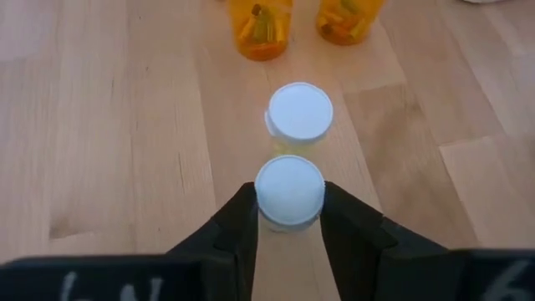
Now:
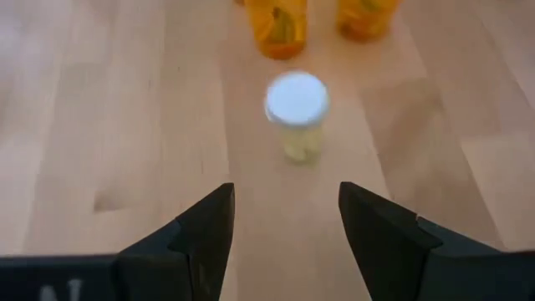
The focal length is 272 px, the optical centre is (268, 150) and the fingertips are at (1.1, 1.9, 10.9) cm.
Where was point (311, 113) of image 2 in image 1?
[319, 129]
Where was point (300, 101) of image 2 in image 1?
[306, 115]
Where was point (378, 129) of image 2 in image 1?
[363, 134]
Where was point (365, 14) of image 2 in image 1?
[346, 17]
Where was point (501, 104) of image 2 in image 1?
[472, 111]
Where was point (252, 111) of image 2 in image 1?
[232, 116]
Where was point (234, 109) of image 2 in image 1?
[212, 114]
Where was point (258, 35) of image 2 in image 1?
[238, 33]
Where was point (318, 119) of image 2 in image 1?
[326, 135]
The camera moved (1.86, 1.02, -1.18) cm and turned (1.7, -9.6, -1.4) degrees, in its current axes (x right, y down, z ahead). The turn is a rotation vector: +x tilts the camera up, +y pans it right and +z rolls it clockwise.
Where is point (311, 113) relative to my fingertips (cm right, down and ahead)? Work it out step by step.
In image 1: (319, 129)
Lens distortion: small
Without the rotation = (319, 129) rotated by (-1.7, 9.6, 1.4) degrees = (368, 138)
Disparity in x = 368 - 311 = 57 px
Pixels from centre = 368 - 268 = 100 px
Depth = (focal length * move right - pixels from centre * move ahead) / disparity = (272 * 1.86 - 100 * (-1.18)) / 57 = (505.92 - (-118)) / 57 = 623.92 / 57 = 10.9 cm
Right of the camera = (x - centre x) * depth / focal length = (311 - 268) * 10.9 / 272 = 1.7 cm
Down from the camera = (y - centre y) * depth / focal length = (113 - 150) * 10.9 / 272 = -1.5 cm
Offset = (right, down, depth) - fingertips = (1.7, -1.5, 10.9) - (1.1, 1.9, 10.9) = (0.6, -3.4, 0.0) cm
Between the fingers? no
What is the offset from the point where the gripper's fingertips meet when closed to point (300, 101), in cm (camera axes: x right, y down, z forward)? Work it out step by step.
In image 1: (306, 115)
Lens distortion: small
Without the rotation = (306, 115) rotated by (-1.7, 9.6, 1.4) degrees = (355, 124)
Disparity in x = 355 - 300 = 55 px
Pixels from centre = 355 - 268 = 87 px
Depth = (focal length * move right - pixels from centre * move ahead) / disparity = (272 * 1.86 - 87 * (-1.18)) / 55 = (505.92 - (-102.66)) / 55 = 608.58 / 55 = 11.1 cm
Right of the camera = (x - centre x) * depth / focal length = (300 - 268) * 11.1 / 272 = 1.3 cm
Down from the camera = (y - centre y) * depth / focal length = (101 - 150) * 11.1 / 272 = -2.0 cm
Offset = (right, down, depth) - fingertips = (1.3, -2.0, 11.1) - (1.1, 1.9, 10.9) = (0.2, -3.9, 0.2) cm
Between the fingers? no
